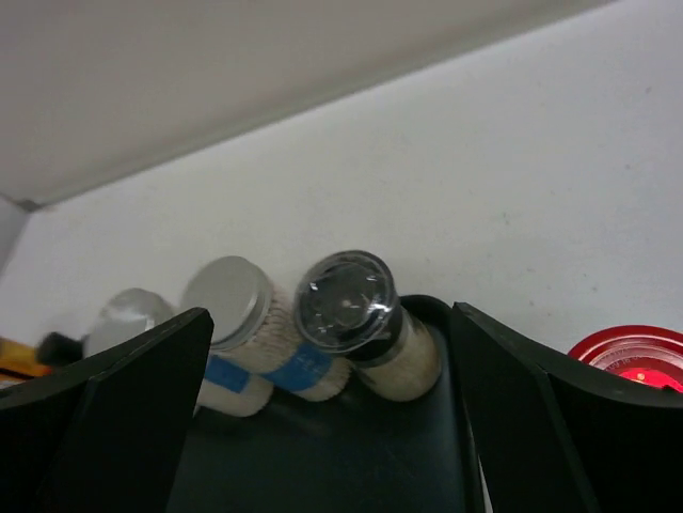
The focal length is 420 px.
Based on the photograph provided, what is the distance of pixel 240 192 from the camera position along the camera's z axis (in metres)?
0.532

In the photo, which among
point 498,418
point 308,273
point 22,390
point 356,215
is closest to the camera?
point 22,390

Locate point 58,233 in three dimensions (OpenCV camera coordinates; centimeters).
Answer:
(-46.0, -4.3, 66.9)

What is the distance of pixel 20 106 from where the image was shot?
59.9 cm

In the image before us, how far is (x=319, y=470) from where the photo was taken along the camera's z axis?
0.323 m

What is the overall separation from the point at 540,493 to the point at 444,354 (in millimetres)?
253

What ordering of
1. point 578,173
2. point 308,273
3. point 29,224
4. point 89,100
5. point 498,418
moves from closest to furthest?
point 498,418 < point 308,273 < point 578,173 < point 89,100 < point 29,224

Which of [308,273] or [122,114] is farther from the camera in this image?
[122,114]

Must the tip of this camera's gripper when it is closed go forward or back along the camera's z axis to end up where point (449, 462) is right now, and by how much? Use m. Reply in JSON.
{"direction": "forward", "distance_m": 0.141}

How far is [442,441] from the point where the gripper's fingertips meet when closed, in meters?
0.201

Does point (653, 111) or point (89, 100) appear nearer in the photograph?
point (653, 111)

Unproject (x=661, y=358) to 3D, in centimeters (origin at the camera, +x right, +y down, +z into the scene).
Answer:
(12.2, 3.8, 16.0)

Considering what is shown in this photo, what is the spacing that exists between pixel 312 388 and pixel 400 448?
7.9 cm

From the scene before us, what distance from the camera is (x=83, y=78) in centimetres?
55.9

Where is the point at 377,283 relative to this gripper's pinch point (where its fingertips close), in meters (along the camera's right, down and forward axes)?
(0.023, -0.006, 0.080)

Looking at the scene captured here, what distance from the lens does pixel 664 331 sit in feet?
0.540

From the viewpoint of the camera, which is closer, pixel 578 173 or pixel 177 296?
pixel 578 173

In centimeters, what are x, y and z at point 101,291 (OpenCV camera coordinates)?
(-31.7, 4.1, 54.7)

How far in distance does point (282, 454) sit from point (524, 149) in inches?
13.74

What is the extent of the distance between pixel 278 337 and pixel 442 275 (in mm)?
168

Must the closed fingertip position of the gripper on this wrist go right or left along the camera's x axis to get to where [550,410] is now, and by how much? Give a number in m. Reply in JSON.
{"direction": "right", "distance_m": 0.042}

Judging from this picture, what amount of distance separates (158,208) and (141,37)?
0.216 m

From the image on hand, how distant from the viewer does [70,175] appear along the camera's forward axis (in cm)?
72.6

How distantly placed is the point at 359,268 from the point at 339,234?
0.198 meters

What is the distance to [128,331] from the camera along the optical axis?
263mm

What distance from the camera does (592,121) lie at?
38.2 centimetres

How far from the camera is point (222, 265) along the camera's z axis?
0.260 m
